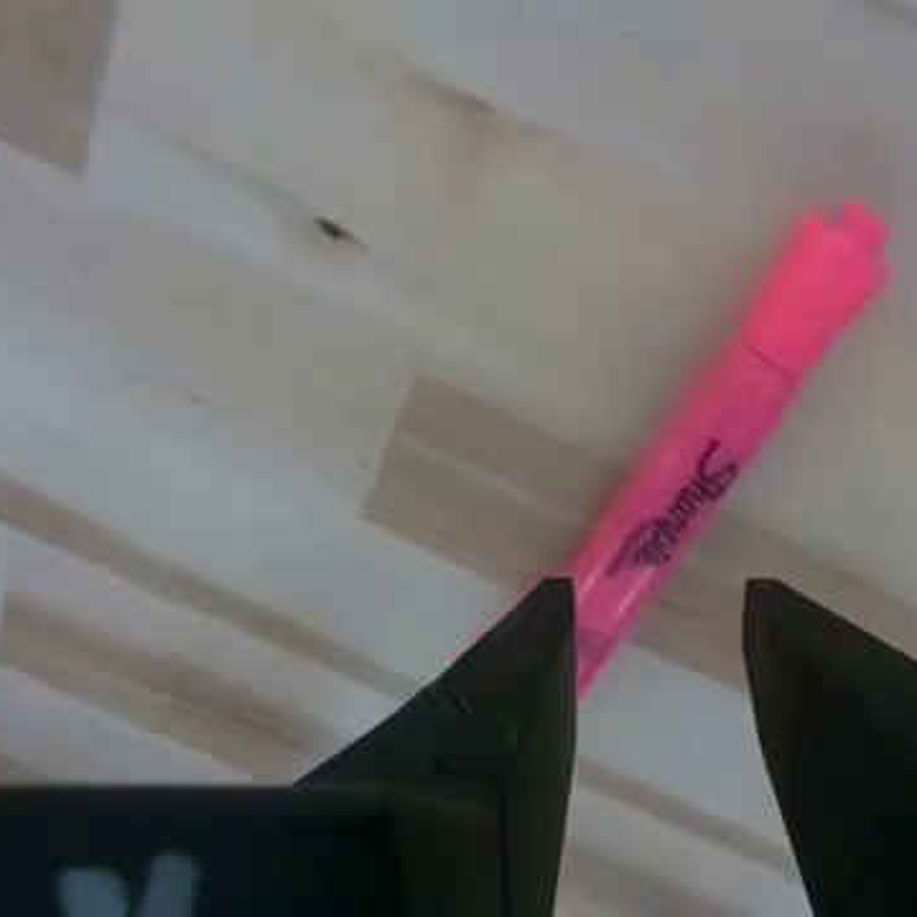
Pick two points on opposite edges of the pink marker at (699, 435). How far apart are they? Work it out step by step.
Actual size ≈ 1.7 cm
Endpoints: (670, 414), (744, 467)
Size in the image = sqrt((744 - 670)^2 + (467 - 414)^2) = 91 px
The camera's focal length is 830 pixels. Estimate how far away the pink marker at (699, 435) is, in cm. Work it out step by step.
Distance from the camera = focal length * actual size / size in the image = 830 * 1.7 / 91 = 15.5 cm
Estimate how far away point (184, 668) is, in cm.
20.4
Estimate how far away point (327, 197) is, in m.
0.155
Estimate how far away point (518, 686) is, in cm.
7.4
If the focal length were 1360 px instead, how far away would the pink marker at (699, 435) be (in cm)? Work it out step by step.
Distance from the camera = focal length * actual size / size in the image = 1360 * 1.7 / 91 = 25.4 cm
